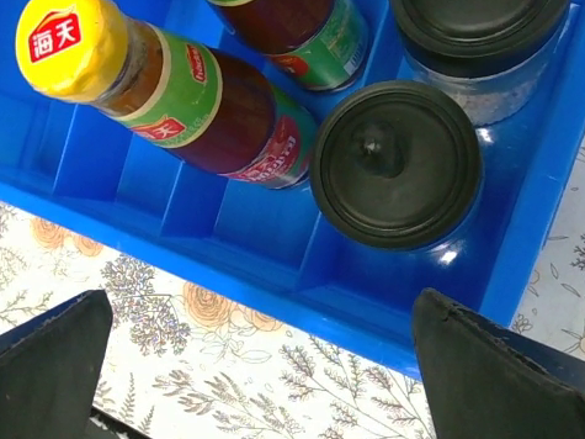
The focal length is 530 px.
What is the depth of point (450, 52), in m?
0.184
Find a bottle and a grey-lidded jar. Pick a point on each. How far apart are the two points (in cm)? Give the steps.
Bottle: pixel (192, 99), depth ~ 18.5 cm
Grey-lidded jar: pixel (483, 22), depth ~ 17.8 cm
Gap across the image ~ 10.2 cm
Depth gap = 18.5 - 17.8 = 0.7 cm
Straight-line distance = sqrt(gap across the image**2 + depth gap**2) = sqrt(10.2**2 + 0.7**2) = 10.2 cm
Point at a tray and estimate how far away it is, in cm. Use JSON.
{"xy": [243, 237], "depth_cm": 33.3}
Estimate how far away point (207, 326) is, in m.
0.349
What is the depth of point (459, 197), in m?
0.183
